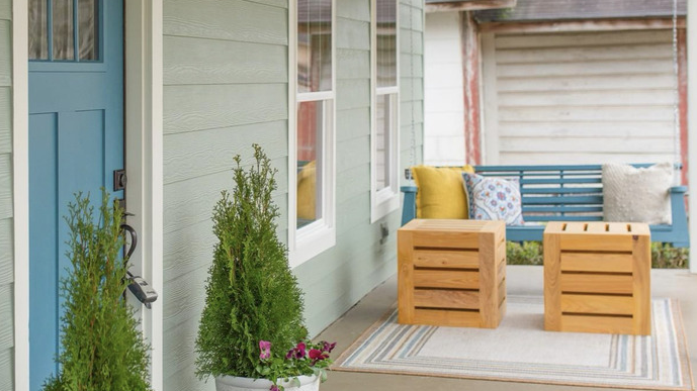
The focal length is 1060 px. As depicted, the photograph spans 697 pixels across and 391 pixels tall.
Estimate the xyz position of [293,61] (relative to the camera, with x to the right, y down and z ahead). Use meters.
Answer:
(-0.27, -0.67, 5.23)

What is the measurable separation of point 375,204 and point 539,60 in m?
3.80

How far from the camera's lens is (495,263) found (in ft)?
20.1

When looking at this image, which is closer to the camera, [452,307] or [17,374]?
[17,374]

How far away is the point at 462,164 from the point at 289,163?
16.4ft

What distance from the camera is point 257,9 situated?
4.74 meters

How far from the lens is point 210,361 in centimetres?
410

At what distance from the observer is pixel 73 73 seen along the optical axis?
3.24 meters

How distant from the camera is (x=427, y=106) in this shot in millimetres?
10228

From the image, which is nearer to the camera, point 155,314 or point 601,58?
point 155,314

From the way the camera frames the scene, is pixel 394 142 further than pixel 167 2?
Yes

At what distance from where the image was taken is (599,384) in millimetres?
4994

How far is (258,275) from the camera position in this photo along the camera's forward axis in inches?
150

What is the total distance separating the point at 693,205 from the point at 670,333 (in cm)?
215

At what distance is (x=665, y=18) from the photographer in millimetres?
9810

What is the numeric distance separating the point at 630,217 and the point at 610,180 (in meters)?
0.35

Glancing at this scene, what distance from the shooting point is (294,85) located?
17.3 ft

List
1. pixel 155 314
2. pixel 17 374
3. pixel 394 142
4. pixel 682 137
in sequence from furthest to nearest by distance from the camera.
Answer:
1. pixel 682 137
2. pixel 394 142
3. pixel 155 314
4. pixel 17 374

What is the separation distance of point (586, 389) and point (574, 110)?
5.96 m

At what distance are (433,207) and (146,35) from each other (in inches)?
169

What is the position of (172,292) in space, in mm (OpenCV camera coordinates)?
(-649, 358, 3889)

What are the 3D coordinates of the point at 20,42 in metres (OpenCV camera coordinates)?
(-0.86, -0.40, 2.75)

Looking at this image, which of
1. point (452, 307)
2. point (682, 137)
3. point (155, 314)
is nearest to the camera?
point (155, 314)
